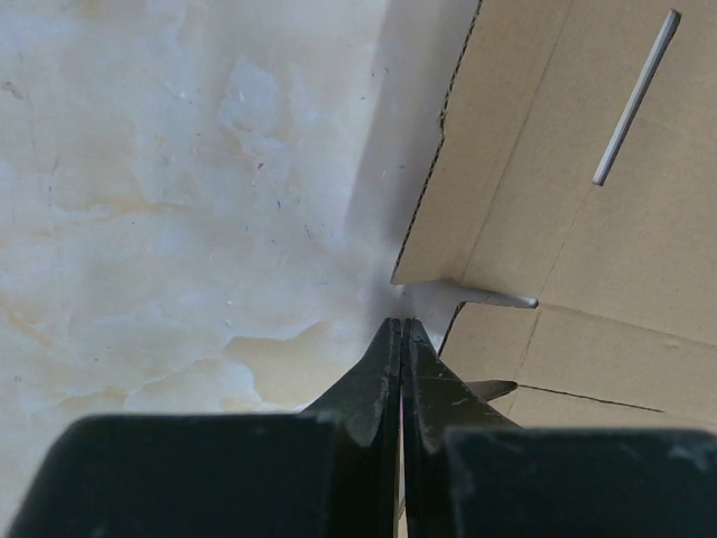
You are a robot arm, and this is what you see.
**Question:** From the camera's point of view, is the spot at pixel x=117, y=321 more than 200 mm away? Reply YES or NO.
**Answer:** NO

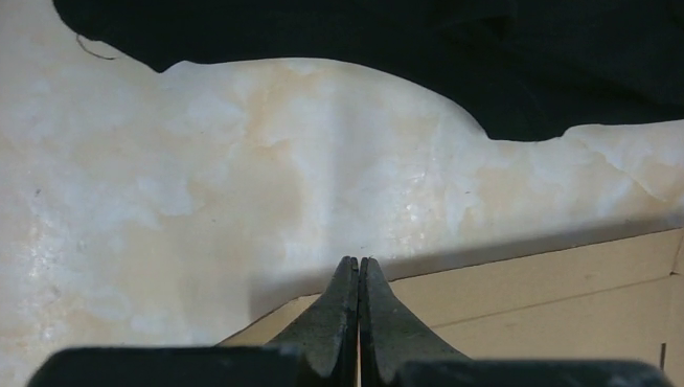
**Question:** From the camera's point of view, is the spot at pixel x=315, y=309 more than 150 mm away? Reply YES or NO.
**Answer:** NO

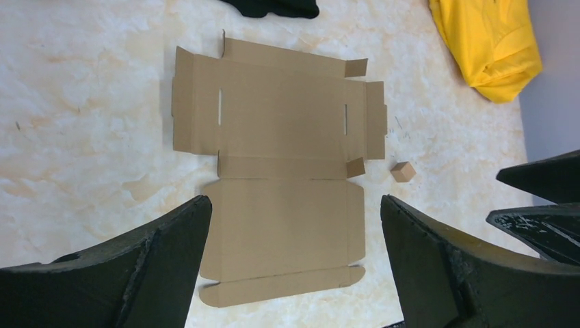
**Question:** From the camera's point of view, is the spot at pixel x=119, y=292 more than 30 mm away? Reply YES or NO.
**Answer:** YES

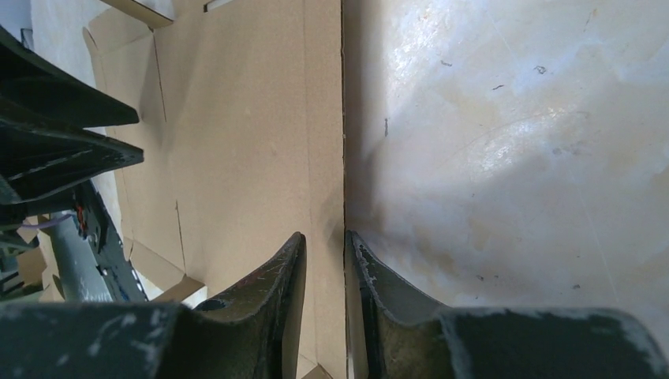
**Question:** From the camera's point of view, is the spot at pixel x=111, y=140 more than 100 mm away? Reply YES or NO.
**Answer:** YES

